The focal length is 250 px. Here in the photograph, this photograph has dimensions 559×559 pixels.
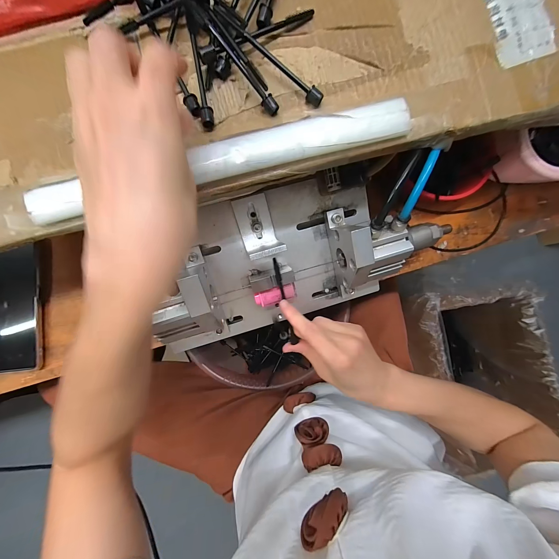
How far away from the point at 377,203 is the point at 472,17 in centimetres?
18.2

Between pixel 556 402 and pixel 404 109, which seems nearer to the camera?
pixel 404 109

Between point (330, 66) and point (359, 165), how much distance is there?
96 millimetres

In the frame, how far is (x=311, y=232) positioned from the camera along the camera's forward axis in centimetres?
29.7

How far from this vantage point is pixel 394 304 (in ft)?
1.664

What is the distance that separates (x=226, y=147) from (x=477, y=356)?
1.059 m

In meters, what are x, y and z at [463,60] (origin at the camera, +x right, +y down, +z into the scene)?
(0.155, -0.185, 0.209)

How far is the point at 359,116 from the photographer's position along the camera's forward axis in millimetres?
189

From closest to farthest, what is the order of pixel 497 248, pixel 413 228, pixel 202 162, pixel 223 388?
pixel 202 162 < pixel 413 228 < pixel 223 388 < pixel 497 248

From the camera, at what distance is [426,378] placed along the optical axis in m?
0.281

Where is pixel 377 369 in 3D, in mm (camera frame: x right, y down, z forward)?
(101, 93, 257)

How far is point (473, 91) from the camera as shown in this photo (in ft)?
0.684

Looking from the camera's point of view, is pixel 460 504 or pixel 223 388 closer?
pixel 460 504

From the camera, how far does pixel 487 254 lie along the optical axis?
1.423m

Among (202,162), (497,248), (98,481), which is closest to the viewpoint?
(202,162)

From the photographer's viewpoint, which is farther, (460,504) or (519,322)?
(519,322)

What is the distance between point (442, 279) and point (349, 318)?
18.16 inches

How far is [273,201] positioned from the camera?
27.8cm

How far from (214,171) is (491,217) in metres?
0.401

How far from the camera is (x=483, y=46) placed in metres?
0.211

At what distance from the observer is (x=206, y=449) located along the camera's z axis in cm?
42.9

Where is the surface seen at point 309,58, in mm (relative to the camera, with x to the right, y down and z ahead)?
(24, -180, 202)

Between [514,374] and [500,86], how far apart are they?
0.837 m
